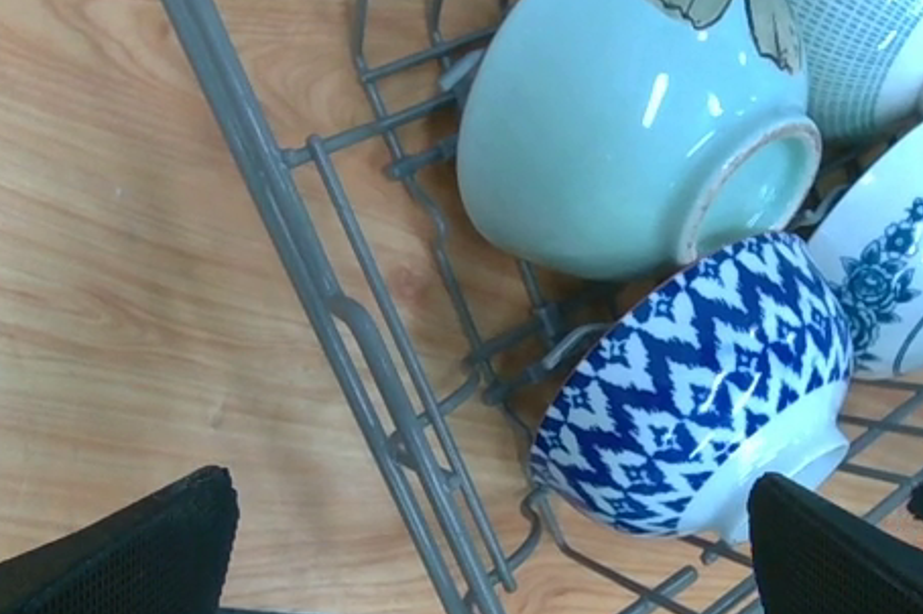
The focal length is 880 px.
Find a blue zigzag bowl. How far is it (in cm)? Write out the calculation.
Pixel: (698, 403)
Edge pixels: (576, 507), (840, 309)
Apparent size = √((840 - 576)² + (507 - 309)²) = 330 px
Physical size ≈ 9.7 cm
Distance = focal length × physical size / apparent size = 880 × 9.7 / 330 = 25.9 cm
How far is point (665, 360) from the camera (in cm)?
23.9
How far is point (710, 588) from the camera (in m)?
0.373
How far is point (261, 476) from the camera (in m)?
0.282
